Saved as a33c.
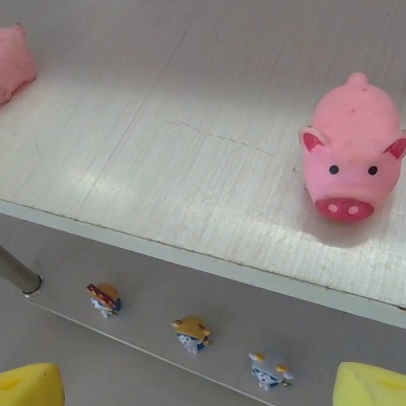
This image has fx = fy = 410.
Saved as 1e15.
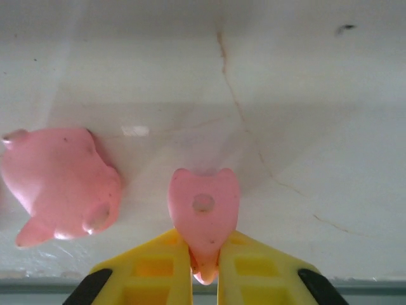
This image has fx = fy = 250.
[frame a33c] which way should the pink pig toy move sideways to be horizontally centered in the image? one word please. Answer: left
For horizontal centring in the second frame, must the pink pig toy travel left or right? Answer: right
